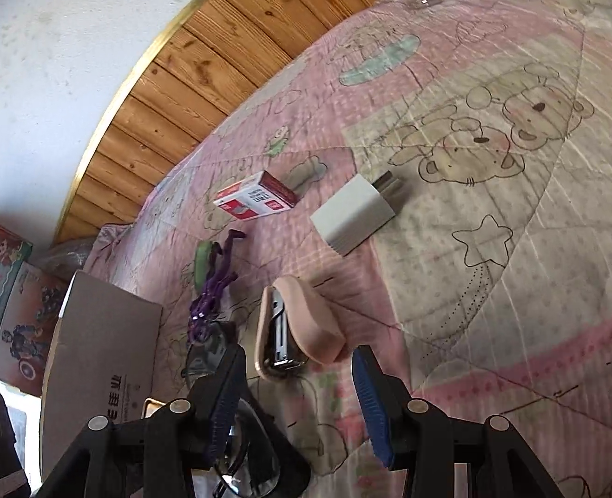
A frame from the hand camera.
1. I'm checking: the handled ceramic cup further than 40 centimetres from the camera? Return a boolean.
can't see any handled ceramic cup
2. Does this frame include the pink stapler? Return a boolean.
true
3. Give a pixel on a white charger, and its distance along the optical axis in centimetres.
column 355, row 214, 15.6 centimetres
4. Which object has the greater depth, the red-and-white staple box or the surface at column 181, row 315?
the surface at column 181, row 315
